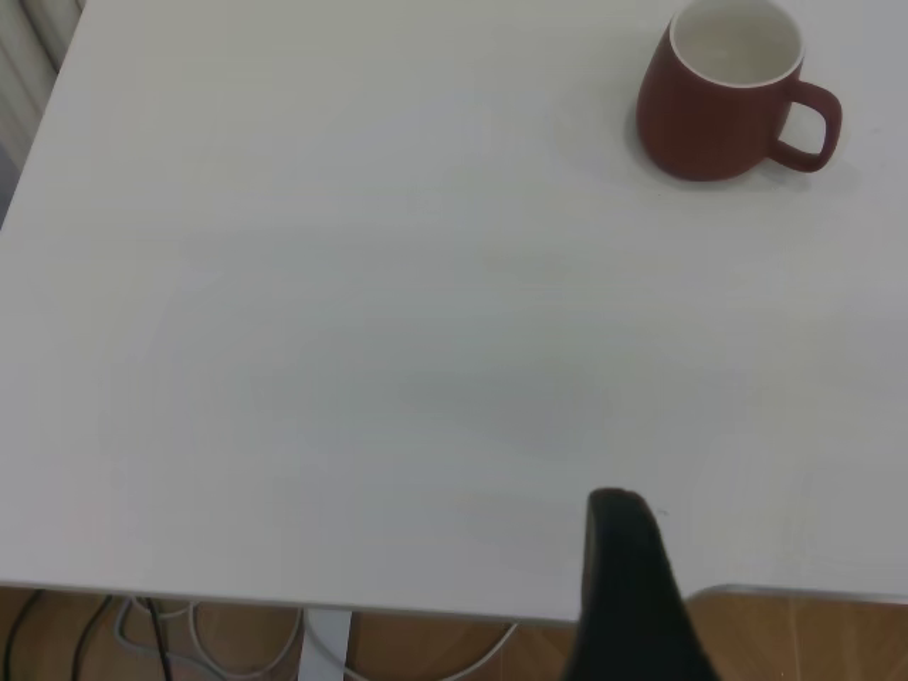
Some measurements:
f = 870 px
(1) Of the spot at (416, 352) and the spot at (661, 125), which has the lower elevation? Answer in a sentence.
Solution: The one that's lower is the spot at (416, 352).
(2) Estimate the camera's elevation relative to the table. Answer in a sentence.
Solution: The lens's height over the table is 0.471 m.
